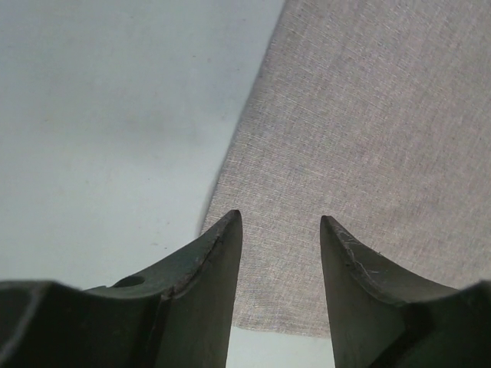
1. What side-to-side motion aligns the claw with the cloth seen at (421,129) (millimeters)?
right: 95 millimeters
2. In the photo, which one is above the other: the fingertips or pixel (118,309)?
the fingertips
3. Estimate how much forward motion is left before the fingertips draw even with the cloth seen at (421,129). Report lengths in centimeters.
8.7 centimeters
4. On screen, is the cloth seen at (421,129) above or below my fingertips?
above
